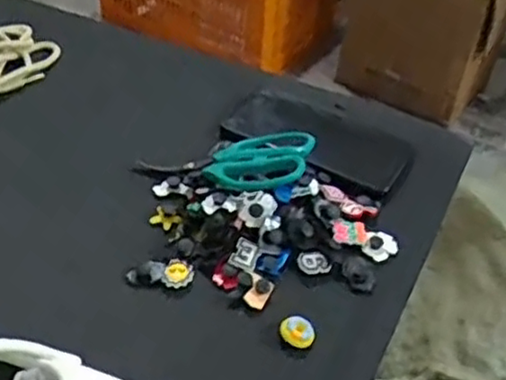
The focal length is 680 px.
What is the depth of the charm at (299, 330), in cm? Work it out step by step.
Edge pixels: (278, 332), (315, 332)
Physical size: about 2.6 cm
Apparent size = 315 - 278 = 37 px
Distance from the camera = focal length * physical size / apparent size = 680 * 2.6 / 37 = 47.8 cm
